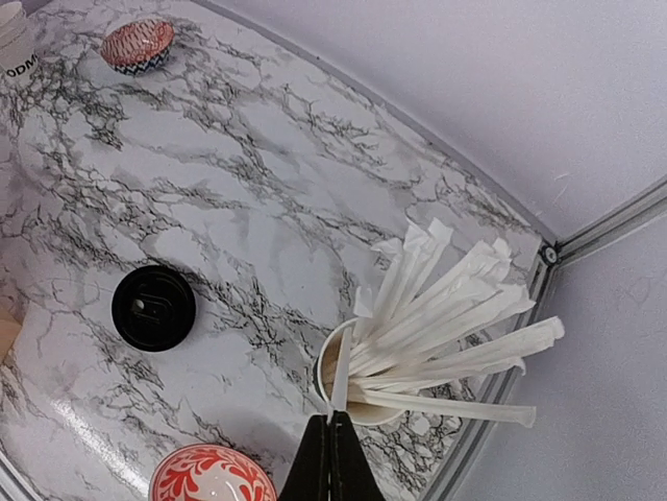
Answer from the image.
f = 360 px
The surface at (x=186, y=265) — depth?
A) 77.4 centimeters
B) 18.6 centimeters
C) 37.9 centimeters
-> C) 37.9 centimeters
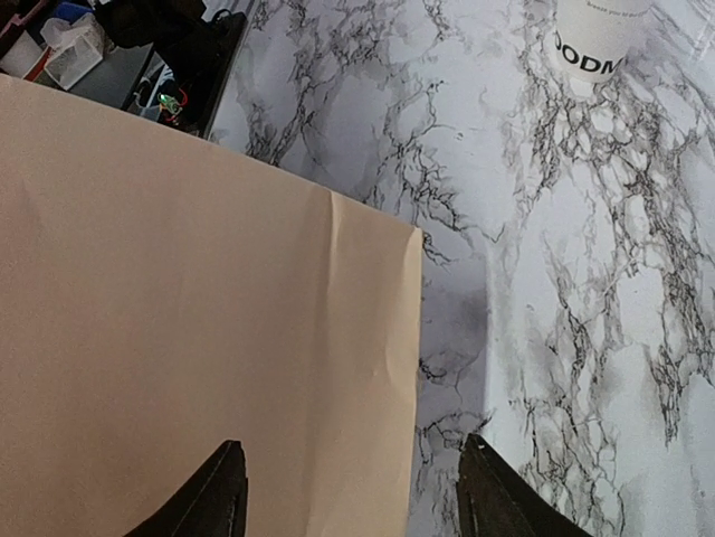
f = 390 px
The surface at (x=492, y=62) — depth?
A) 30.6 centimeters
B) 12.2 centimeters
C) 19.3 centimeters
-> A) 30.6 centimeters
